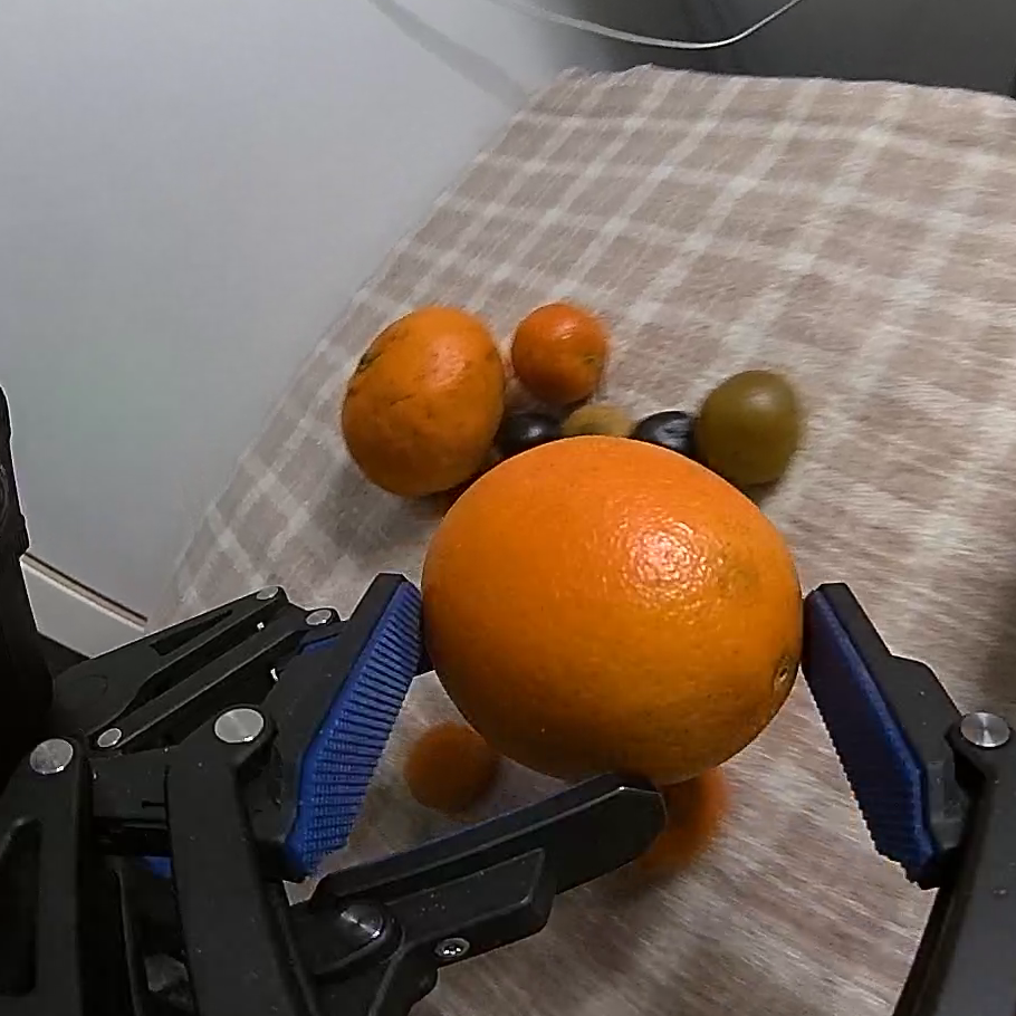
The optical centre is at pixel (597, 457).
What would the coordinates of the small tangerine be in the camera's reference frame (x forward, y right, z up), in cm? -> (24.8, -1.5, 2.2)
